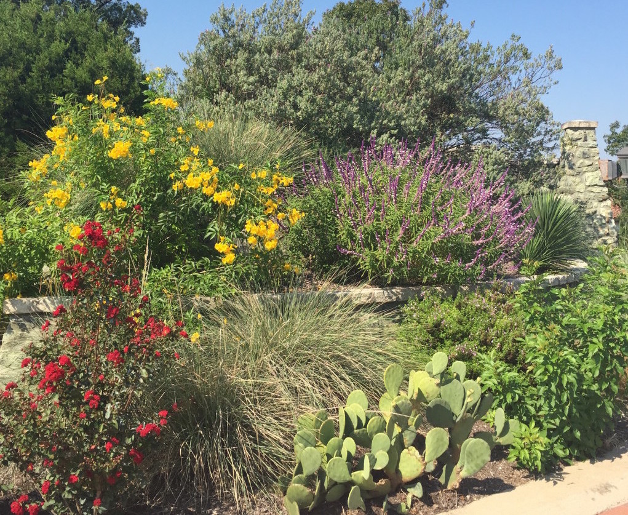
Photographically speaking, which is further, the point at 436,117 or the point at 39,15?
the point at 39,15

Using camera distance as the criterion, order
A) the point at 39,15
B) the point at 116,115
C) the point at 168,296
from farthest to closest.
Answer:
the point at 39,15
the point at 116,115
the point at 168,296

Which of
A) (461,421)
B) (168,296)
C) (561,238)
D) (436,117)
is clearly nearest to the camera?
(461,421)

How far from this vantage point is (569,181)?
421 inches

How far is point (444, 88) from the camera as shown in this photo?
9.60 m

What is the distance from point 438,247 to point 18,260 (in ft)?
12.4

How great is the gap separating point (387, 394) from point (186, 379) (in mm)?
1282

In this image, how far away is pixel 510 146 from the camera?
33.1 ft

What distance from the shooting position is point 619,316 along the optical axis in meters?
3.85

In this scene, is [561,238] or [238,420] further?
[561,238]

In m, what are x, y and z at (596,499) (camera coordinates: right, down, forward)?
(1.73, 1.49, 3.54)

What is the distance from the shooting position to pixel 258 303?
4.55 meters

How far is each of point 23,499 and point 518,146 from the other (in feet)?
30.7

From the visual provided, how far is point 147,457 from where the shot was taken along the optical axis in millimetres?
3371

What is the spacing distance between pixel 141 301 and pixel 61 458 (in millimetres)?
971

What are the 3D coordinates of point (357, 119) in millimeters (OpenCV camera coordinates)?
(669, -2119, 8820)

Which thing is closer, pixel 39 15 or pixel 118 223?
pixel 118 223

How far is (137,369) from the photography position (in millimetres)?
2965

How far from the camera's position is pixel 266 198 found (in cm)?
516

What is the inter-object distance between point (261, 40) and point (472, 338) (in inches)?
272

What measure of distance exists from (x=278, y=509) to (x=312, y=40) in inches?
318

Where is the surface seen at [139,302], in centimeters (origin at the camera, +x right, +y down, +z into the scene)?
(-114, 29, 375)

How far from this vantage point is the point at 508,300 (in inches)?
200
